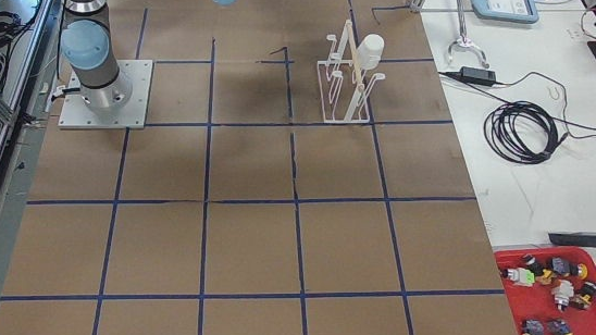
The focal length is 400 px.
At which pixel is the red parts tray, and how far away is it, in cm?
(551, 289), 100.1 cm
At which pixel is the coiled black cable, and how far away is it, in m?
(520, 131), 1.238 m
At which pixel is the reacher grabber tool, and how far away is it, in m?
(463, 42), 1.412 m
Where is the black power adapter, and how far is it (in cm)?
(482, 76), 133.9 cm
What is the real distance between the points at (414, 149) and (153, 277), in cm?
78.0
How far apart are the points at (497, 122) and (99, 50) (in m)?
1.197
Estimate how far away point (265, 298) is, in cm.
94.2
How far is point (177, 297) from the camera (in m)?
0.943
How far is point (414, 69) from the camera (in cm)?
127.3
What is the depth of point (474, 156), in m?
1.208
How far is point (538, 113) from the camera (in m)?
1.264
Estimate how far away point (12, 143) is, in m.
2.052
